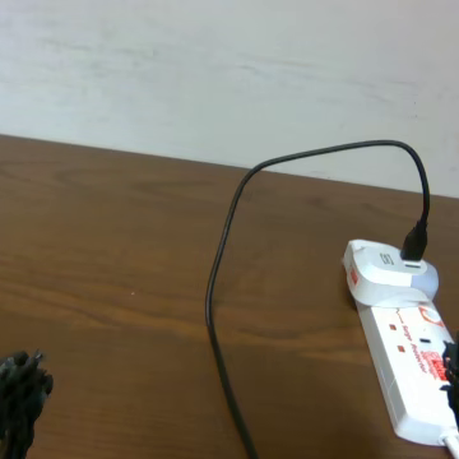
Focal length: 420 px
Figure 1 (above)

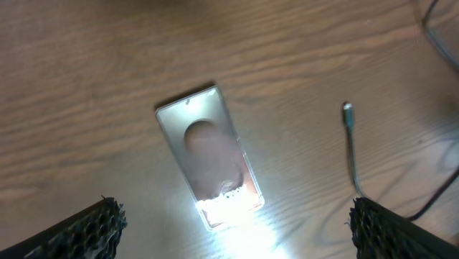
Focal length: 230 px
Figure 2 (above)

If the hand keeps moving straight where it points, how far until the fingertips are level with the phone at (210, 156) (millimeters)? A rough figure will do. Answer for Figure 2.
174
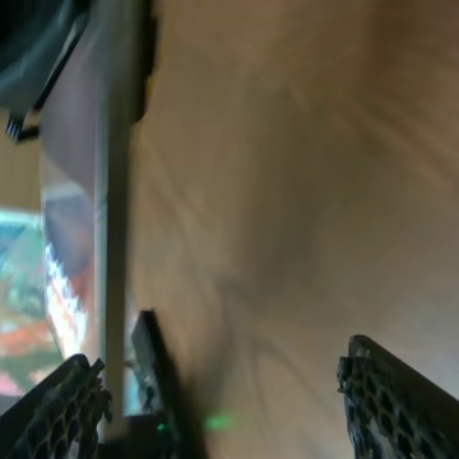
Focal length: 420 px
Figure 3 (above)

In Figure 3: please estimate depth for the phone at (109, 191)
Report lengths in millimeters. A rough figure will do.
100
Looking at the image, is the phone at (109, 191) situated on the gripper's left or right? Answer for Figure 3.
left
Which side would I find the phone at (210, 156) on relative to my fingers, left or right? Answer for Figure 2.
left
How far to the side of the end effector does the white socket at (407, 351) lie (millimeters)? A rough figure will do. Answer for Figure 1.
right: 129
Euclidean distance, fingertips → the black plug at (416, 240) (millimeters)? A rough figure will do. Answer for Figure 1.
292
